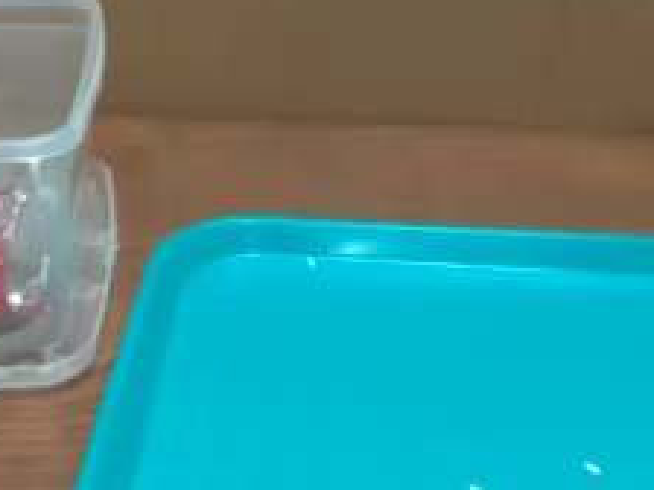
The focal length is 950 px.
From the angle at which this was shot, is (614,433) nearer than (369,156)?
Yes

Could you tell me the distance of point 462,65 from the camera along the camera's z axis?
1.993 feet

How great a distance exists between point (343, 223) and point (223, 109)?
7.13 inches

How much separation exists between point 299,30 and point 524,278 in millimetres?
228

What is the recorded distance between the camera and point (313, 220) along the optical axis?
467mm

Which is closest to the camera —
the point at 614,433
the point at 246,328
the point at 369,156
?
the point at 614,433

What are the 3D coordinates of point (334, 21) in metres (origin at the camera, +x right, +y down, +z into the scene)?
(0.004, -0.139, 0.587)

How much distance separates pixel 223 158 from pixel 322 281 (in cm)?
14.5

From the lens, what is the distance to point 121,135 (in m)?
0.579

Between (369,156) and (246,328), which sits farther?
(369,156)

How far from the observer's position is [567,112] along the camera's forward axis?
0.630 m

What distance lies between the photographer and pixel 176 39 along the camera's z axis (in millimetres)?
587

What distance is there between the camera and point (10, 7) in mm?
465

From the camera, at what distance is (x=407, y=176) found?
55.7 cm

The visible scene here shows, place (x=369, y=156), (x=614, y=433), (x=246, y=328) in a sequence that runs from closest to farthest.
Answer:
(x=614, y=433), (x=246, y=328), (x=369, y=156)

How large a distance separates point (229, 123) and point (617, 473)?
349 millimetres

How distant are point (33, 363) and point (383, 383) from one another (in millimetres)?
139

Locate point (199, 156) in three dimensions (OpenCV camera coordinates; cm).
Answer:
(-7.5, -5.3, 56.2)

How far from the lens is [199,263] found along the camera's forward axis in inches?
17.60

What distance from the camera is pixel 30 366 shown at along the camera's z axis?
14.56 inches

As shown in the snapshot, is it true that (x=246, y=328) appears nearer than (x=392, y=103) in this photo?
Yes

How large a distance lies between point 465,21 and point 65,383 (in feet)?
1.140

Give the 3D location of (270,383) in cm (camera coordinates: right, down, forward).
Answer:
(-2.3, 5.5, 37.9)
